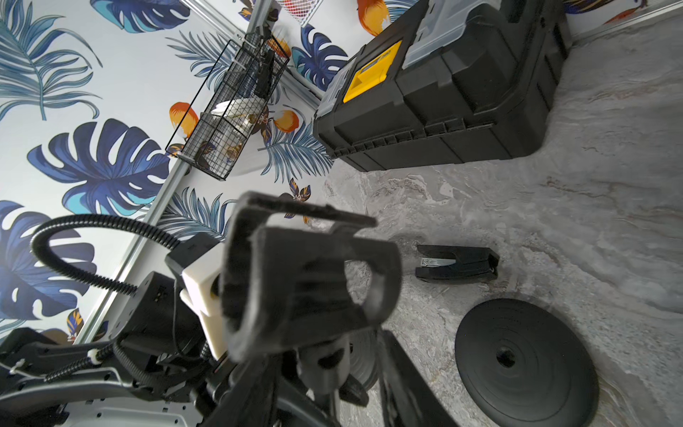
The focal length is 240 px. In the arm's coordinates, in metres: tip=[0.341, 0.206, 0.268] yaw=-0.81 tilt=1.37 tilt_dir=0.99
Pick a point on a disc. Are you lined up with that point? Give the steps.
Disc: at (523, 359)
Spot straight below the gripper: (552, 421)
Offset right in the image ≈ 0.004 m
Offset up in the image ≈ 0.043 m
Image right, in the arm's axes = (cos(yaw), sin(yaw)) = (cos(-0.81), sin(-0.81)) = (0.689, -0.724)
Image up, in the arm's axes = (-sin(yaw), cos(yaw)) = (0.724, 0.689)
Move = offset right · image right + offset up · image up = 0.004 · (0.689, -0.724) + 0.043 · (0.724, 0.689) = (0.034, 0.027) m
New position = tip + move = (0.341, 0.206) + (0.034, 0.027) = (0.375, 0.233) m
Length of the move = √(0.034² + 0.027²) = 0.043 m
Lined up (within 0.02 m)? 0.043 ≥ 0.02, so no
